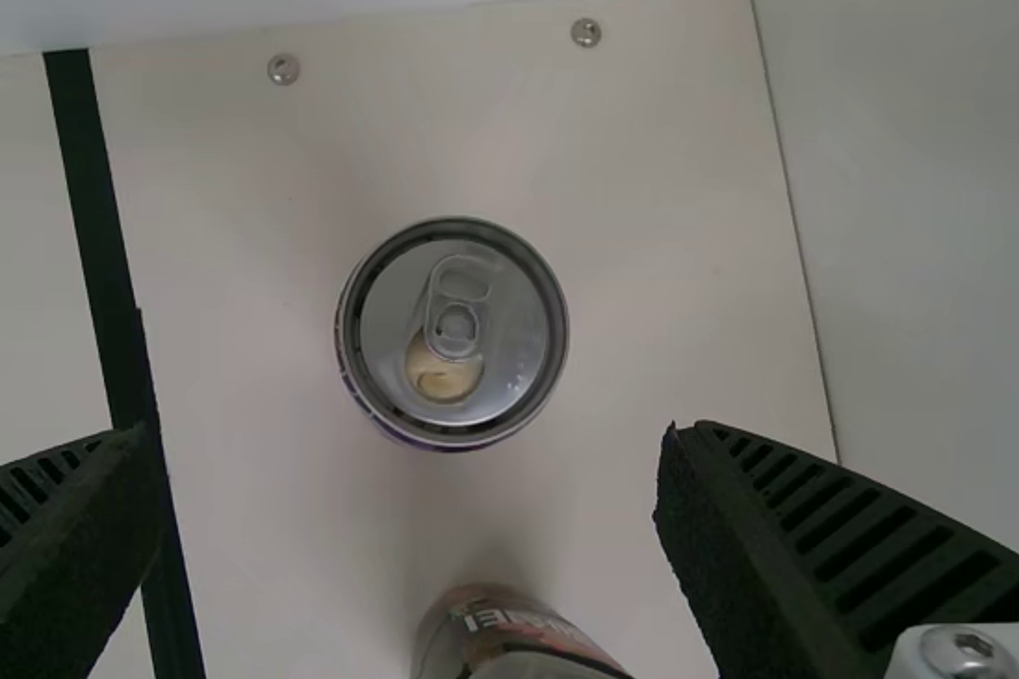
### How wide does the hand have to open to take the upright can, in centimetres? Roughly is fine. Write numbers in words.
Six centimetres.

